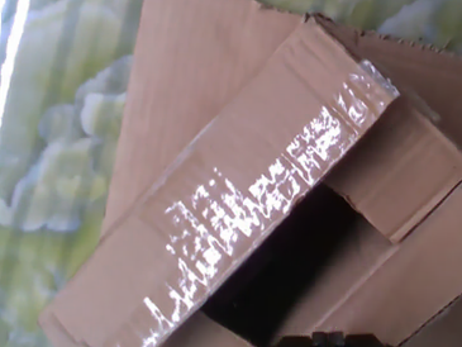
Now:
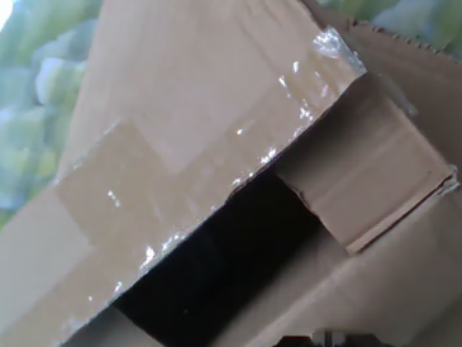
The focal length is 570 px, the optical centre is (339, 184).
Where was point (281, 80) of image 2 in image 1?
[324, 106]
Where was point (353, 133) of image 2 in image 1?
[387, 142]
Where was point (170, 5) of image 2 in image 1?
[196, 35]
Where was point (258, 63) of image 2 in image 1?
[302, 92]
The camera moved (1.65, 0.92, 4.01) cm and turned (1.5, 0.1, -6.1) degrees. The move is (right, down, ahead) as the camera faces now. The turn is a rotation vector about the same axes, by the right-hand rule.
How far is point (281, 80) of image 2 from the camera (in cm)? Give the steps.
Match in image 1: (324, 106)
Lens distortion: small
With the camera's turn undone = (324, 106) rotated by (-1.5, -0.1, 6.1) degrees = (331, 120)
Disparity in x = 331 - 281 = 50 px
Pixels from centre = 331 - 339 = -8 px
Depth = (focal length × move right - pixels from centre × move ahead) / disparity = (570 × 1.65 - (-8) × 4.01) / 50 = (940.5 - (-32.08)) / 50 = 972.58 / 50 = 19.5 cm
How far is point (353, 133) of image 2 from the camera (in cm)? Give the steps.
Match in image 1: (387, 142)
Lens distortion: small
With the camera's turn undone = (387, 142) rotated by (-1.5, -0.1, 6.1) degrees = (389, 162)
Disparity in x = 389 - 353 = 36 px
Pixels from centre = 389 - 339 = 50 px
Depth = (focal length × move right - pixels from centre × move ahead) / disparity = (570 × 1.65 - 50 × 4.01) / 36 = (940.5 - 200.5) / 36 = 740 / 36 = 20.6 cm
